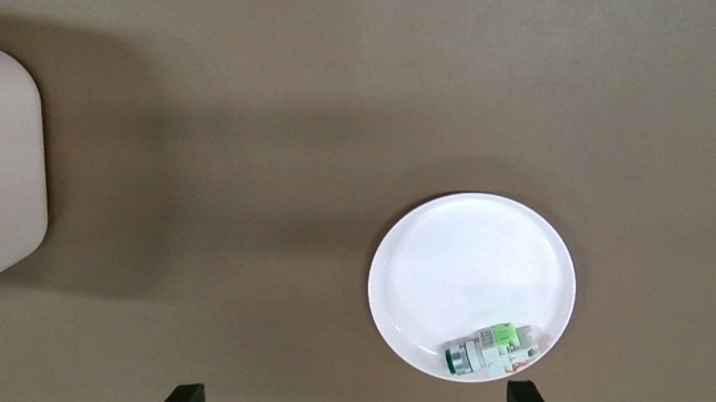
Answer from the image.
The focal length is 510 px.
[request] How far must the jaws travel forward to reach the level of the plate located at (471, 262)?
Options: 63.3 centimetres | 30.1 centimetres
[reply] 30.1 centimetres
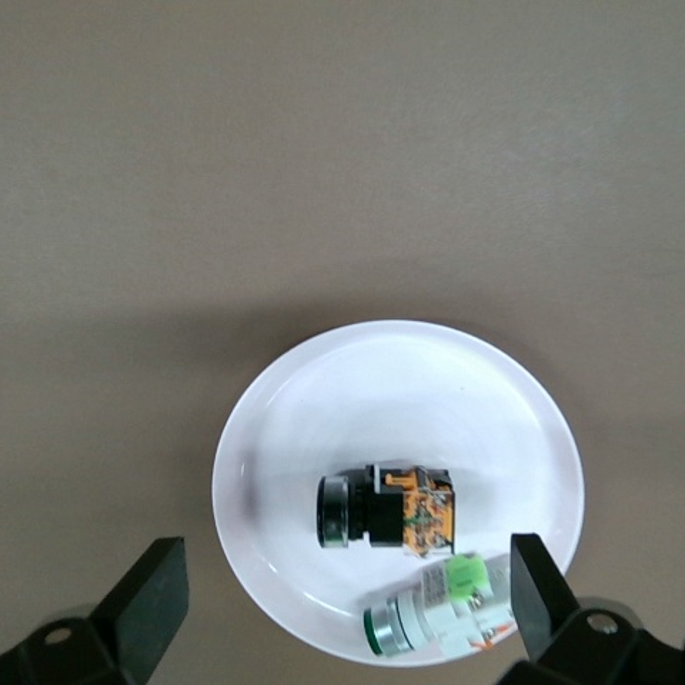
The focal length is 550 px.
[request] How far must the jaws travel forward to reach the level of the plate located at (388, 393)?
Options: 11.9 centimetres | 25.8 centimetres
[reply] 11.9 centimetres
